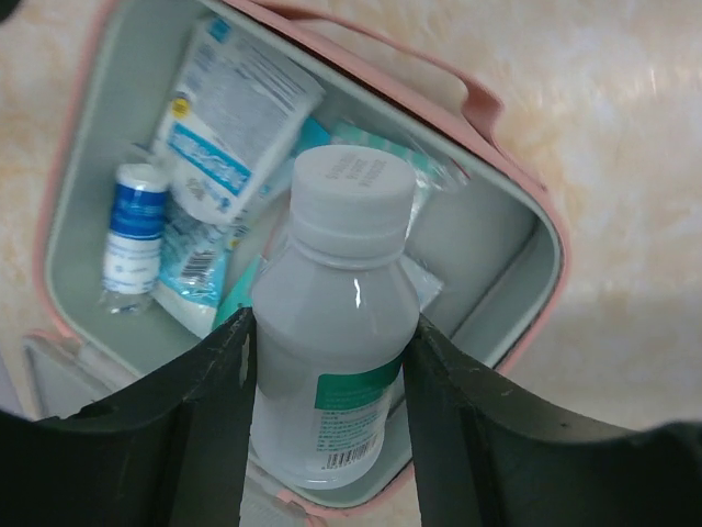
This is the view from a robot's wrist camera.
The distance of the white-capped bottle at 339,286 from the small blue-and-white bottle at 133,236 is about 21.9 centimetres.
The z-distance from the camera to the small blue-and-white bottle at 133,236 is 28.5 centimetres.
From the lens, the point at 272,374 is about 12.6 centimetres away.
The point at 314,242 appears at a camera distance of 10.6 centimetres.
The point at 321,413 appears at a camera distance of 12.6 centimetres.
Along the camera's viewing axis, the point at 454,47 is 26.2 centimetres out.
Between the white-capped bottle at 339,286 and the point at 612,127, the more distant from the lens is the point at 612,127.
